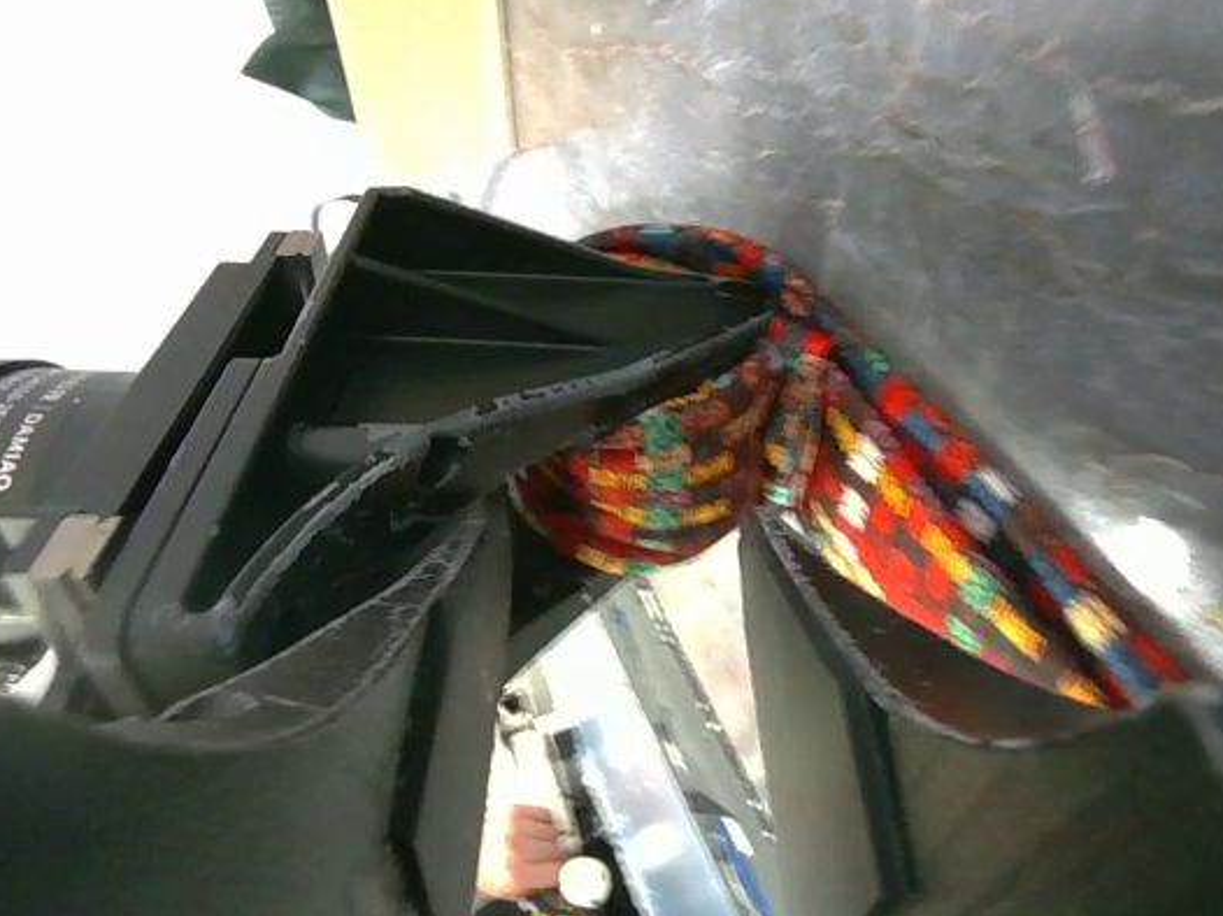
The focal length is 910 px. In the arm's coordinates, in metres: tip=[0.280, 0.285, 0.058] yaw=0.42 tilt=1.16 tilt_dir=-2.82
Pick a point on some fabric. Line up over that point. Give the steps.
Fabric: pixel (817, 433)
Where the gripper would land: (851, 445)
Error right in the picture ≈ -0.009 m
Error up in the picture ≈ -0.006 m
Picture right, in the arm's axes = (cos(yaw), sin(yaw)) = (cos(0.42), sin(0.42)) = (0.913, 0.408)
Picture up, in the arm's axes = (-sin(yaw), cos(yaw)) = (-0.408, 0.913)
Move = error right * picture right + error up * picture up = -0.009 * (0.913, 0.408) + (-0.006) * (-0.408, 0.913) = (-0.006, -0.009) m
Goal = tip + move = (0.280, 0.285) + (-0.006, -0.009) = (0.274, 0.276) m
Distance to move = sqrt((-0.006)^2 + (-0.009)^2) = 0.011 m
Lined up to begin with (within 0.02 m)? 0.011 < 0.02, so yes
